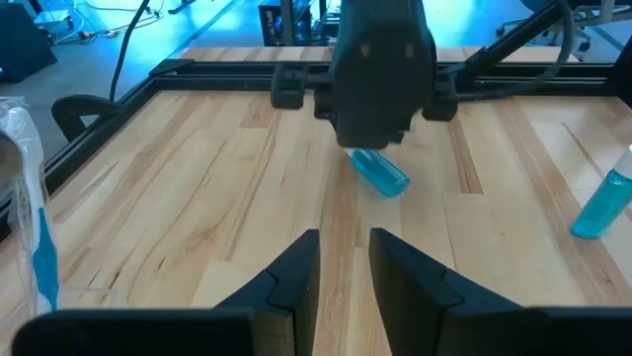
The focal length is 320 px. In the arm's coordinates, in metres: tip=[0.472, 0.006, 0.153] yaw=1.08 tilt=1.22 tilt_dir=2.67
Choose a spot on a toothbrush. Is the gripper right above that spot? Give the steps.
Toothbrush: pixel (42, 245)
Going straight down, the gripper lands: below the picture
Gap right in the picture ≈ -0.156 m
Gap up in the picture ≈ 0.033 m
Picture right, in the arm's axes = (cos(yaw), sin(yaw)) = (cos(1.08), sin(1.08)) = (0.471, 0.882)
Picture up, in the arm's axes = (-sin(yaw), cos(yaw)) = (-0.882, 0.471)
Move = gap right × picture right + gap up × picture up = -0.156 × (0.471, 0.882) + 0.033 × (-0.882, 0.471) = (-0.103, -0.122) m
New position = tip + move = (0.472, 0.006) + (-0.103, -0.122) = (0.369, -0.116) m
Length of the move = √((-0.103)² + (-0.122)²) = 0.160 m
Lined up (within 0.02 m)? 0.160 ≥ 0.02, so no
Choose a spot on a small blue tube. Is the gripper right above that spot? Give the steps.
Small blue tube: pixel (385, 176)
Going straight down, the gripper lands: below the picture
Gap right in the picture ≈ 0.053 m
Gap up in the picture ≈ 0.189 m
Picture right, in the arm's axes = (cos(yaw), sin(yaw)) = (cos(1.08), sin(1.08)) = (0.471, 0.882)
Picture up, in the arm's axes = (-sin(yaw), cos(yaw)) = (-0.882, 0.471)
Move = gap right × picture right + gap up × picture up = 0.053 × (0.471, 0.882) + 0.189 × (-0.882, 0.471) = (-0.142, 0.136) m
New position = tip + move = (0.472, 0.006) + (-0.142, 0.136) = (0.330, 0.142) m
Length of the move = √((-0.142)² + 0.136²) = 0.197 m
Lined up (within 0.02 m)? 0.197 ≥ 0.02, so no
